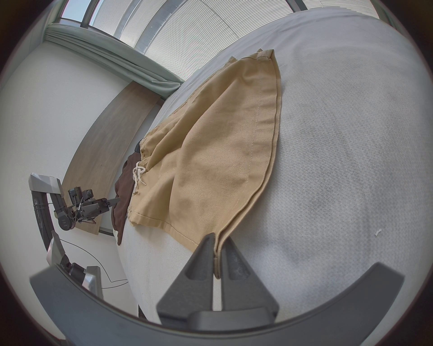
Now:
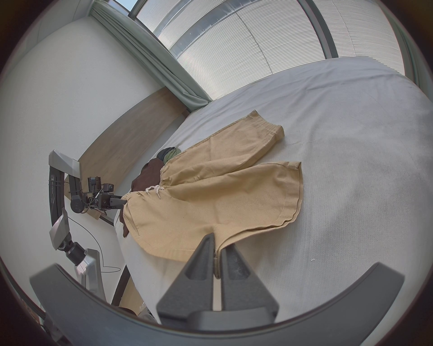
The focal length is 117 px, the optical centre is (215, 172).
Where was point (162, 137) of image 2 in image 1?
[141, 132]
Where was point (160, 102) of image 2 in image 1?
[130, 98]
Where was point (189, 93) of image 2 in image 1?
[159, 80]
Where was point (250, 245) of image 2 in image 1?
[244, 228]
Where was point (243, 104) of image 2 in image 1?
[213, 68]
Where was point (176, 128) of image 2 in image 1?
[153, 120]
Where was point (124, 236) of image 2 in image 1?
[119, 244]
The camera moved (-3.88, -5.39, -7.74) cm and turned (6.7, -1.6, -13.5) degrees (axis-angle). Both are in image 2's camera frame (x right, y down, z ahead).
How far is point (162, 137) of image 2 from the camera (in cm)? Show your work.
Same point in image 1: (141, 132)
Lens distortion: too large to triangulate
Depth ≈ 110.5 cm
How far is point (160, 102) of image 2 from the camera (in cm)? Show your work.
Same point in image 1: (130, 98)
Lens distortion: too large to triangulate
Depth ≈ 109.2 cm
